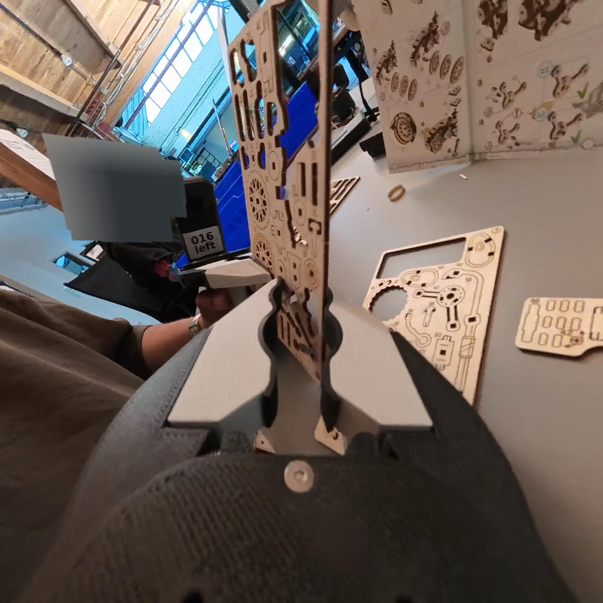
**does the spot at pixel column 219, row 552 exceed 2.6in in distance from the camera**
No.

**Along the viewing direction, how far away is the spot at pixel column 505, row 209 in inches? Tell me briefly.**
About 7in.

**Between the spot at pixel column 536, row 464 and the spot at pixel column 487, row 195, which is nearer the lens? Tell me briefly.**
Looks like the spot at pixel column 536, row 464.

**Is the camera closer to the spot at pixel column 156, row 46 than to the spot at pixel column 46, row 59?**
No.

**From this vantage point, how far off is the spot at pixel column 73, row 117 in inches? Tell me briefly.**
183in.

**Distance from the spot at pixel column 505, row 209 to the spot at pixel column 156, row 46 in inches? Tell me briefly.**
roughly 287in

